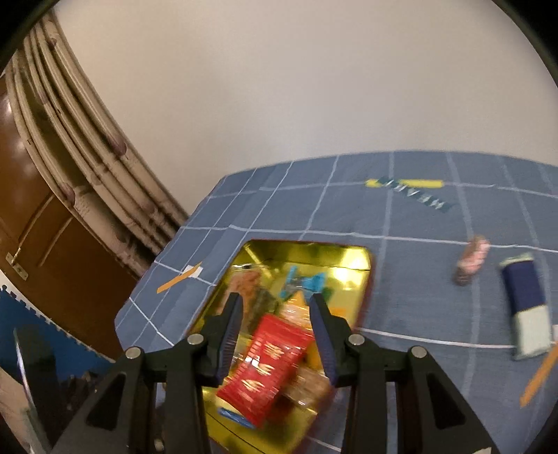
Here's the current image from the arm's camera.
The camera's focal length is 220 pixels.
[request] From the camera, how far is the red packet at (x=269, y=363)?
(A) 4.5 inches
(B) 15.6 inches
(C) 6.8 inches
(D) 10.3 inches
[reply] (C) 6.8 inches
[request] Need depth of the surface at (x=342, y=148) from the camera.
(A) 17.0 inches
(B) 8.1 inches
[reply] (A) 17.0 inches
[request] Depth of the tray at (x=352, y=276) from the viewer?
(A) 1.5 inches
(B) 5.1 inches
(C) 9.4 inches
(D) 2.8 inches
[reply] (C) 9.4 inches
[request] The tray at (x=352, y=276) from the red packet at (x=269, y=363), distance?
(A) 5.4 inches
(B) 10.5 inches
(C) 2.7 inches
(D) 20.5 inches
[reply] (A) 5.4 inches
